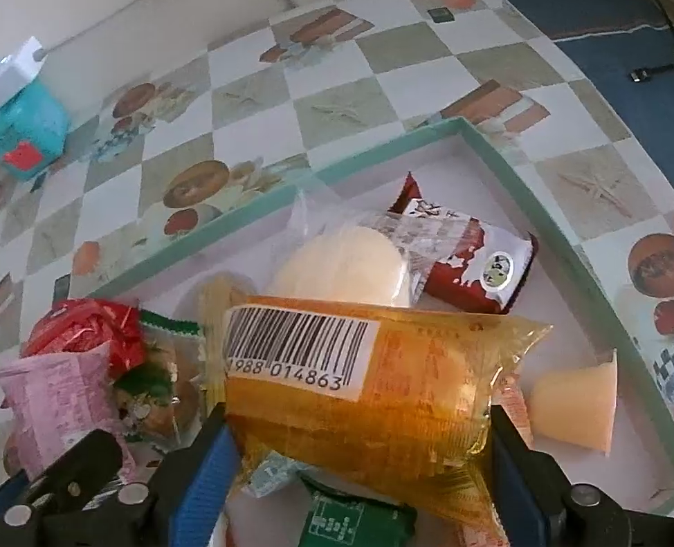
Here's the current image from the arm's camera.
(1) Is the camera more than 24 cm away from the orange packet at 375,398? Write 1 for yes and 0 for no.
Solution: 0
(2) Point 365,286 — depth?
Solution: ~15.8 cm
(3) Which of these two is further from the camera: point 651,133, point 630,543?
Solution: Point 651,133
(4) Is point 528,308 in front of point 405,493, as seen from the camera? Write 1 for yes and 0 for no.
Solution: 0
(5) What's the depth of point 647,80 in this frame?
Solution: ~24.9 cm
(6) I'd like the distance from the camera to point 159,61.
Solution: ~38.7 cm
